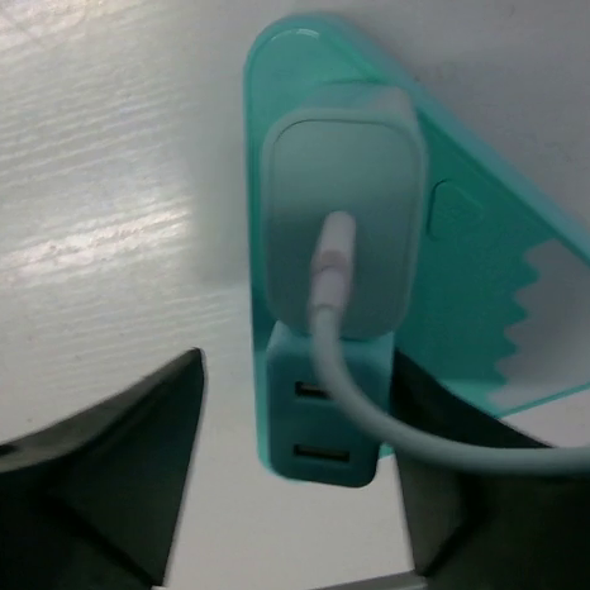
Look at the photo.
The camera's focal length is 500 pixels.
how far from the teal USB block at (x=317, y=446) are the gripper tips right now -> about 3.6 cm
